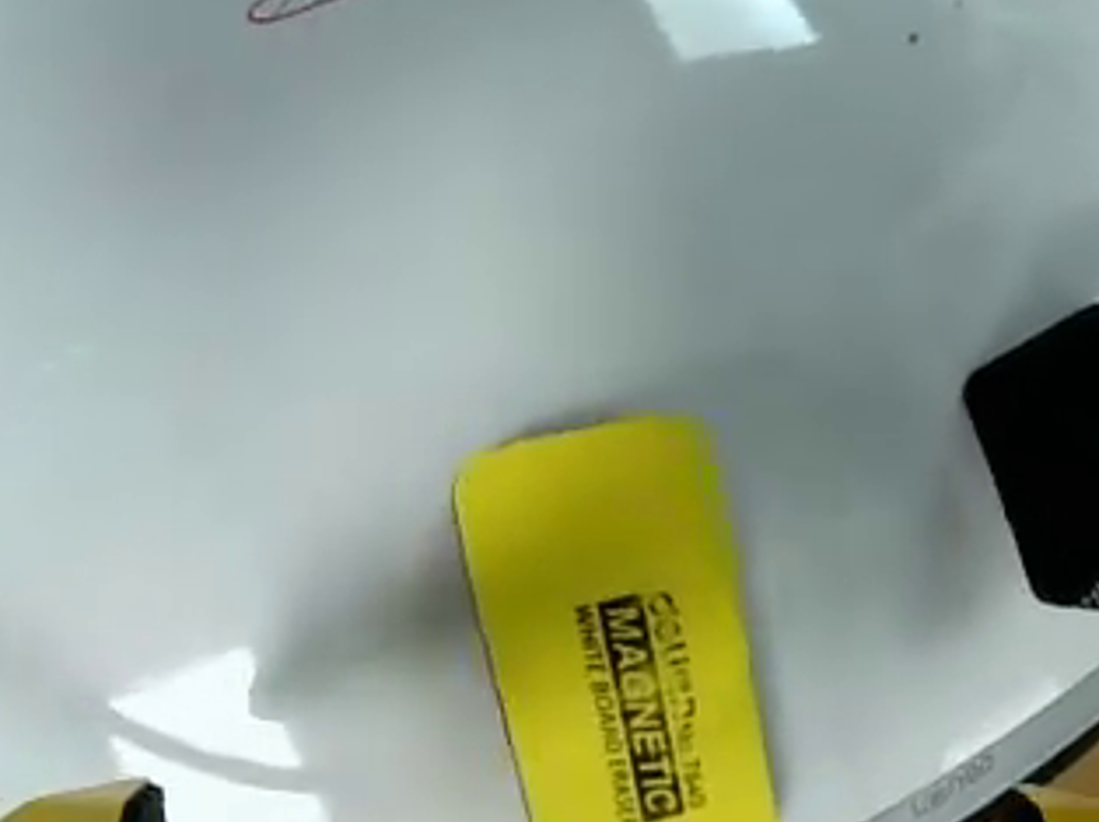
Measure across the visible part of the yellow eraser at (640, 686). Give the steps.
Physical span ≈ 4.8 cm
Edge pixels: (504, 715), (751, 664)
Apparent span = √((751 − 504)² + (715 − 664)²) = 252 px
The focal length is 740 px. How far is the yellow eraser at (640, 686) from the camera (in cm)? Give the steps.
Distance = focal length × physical span ÷ apparent span = 740 × 4.8 ÷ 252 = 14.1 cm
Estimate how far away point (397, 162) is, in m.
0.16
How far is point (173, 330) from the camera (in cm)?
14.9
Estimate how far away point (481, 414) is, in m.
0.16
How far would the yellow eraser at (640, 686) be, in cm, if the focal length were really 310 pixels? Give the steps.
Distance = focal length × physical span ÷ apparent span = 310 × 4.8 ÷ 252 = 5.9 cm
